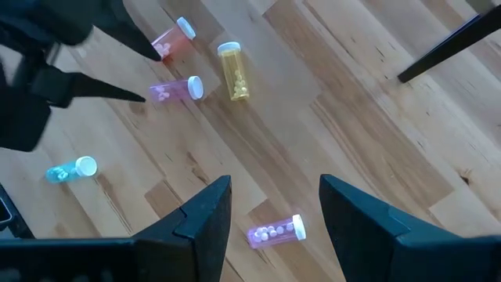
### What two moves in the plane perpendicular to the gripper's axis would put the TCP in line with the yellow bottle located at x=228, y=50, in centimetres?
4.3 centimetres left, 5.0 centimetres up

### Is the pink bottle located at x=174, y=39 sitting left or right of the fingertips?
Left

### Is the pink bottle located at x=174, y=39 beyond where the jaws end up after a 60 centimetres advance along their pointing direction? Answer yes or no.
No

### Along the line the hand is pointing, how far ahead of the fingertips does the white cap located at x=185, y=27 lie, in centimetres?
25.1 centimetres

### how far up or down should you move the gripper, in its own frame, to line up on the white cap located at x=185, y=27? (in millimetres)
78 millimetres up

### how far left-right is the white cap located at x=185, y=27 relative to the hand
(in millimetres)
100 millimetres left

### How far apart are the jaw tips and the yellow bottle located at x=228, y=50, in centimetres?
23.2 centimetres

